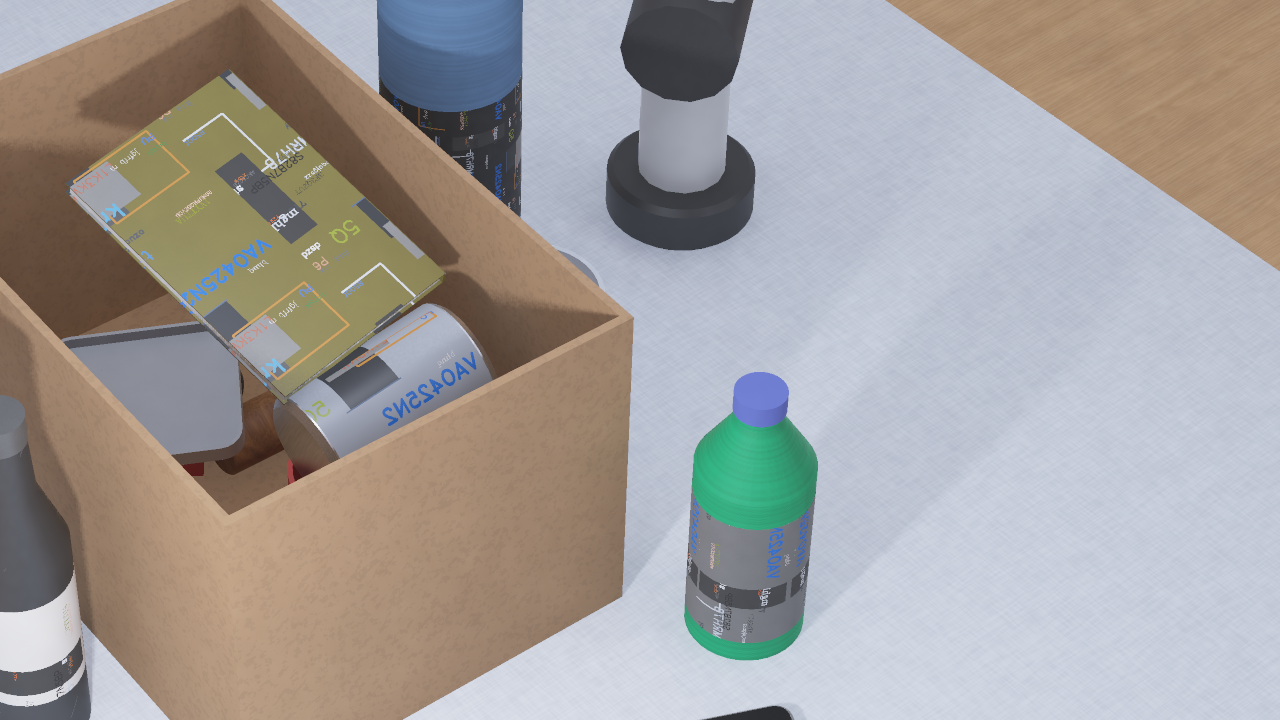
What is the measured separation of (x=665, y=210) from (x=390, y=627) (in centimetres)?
43.7

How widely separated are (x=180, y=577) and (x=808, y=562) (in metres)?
0.36

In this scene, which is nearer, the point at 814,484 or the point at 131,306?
the point at 814,484

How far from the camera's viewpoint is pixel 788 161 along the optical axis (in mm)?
2235

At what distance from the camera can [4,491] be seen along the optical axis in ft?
5.65

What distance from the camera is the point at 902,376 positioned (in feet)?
6.84

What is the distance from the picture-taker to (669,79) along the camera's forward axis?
2076 mm

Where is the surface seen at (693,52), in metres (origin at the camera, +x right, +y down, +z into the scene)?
(0.033, -0.189, 2.059)

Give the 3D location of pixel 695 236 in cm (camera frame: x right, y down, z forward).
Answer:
(3.6, -8.0, 215.3)

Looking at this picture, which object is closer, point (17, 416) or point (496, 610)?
point (17, 416)

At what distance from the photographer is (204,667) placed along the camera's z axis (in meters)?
1.78

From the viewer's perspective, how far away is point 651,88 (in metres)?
2.08

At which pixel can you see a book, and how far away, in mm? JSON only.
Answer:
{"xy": [255, 234], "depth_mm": 1881}

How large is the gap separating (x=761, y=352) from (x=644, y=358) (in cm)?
7.4

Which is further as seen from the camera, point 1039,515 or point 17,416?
point 1039,515

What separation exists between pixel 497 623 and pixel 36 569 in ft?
0.89

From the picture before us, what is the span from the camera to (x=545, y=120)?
2.26 meters

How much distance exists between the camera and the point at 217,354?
200.3 cm
